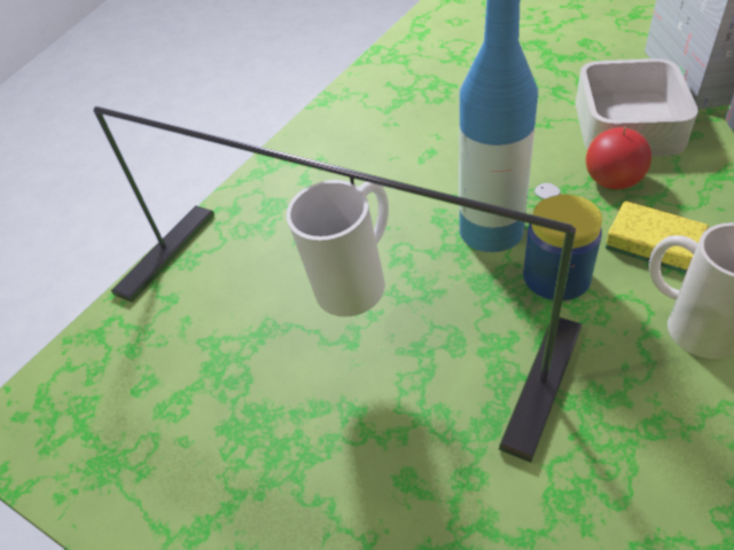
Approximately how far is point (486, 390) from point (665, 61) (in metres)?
0.560

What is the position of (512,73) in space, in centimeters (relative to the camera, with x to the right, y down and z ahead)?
(13.2, -18.3, 57.1)

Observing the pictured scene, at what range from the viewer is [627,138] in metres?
0.728

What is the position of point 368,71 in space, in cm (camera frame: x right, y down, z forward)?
(0.3, -33.1, 102.1)

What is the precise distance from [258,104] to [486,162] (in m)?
1.681

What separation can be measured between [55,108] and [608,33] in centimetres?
199.9

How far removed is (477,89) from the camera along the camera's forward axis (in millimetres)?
587

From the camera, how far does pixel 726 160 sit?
785mm

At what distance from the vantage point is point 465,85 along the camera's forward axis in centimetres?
60.3

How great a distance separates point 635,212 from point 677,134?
155mm

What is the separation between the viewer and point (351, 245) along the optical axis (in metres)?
0.500

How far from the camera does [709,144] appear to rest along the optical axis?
80.9 cm

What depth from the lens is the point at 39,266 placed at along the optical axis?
5.671 feet

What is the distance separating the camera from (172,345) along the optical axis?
0.680m

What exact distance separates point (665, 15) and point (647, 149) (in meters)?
0.299

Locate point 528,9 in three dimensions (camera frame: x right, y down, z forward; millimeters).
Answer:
(284, -468, 1106)

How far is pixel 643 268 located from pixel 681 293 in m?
0.097

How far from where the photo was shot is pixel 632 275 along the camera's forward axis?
677 millimetres
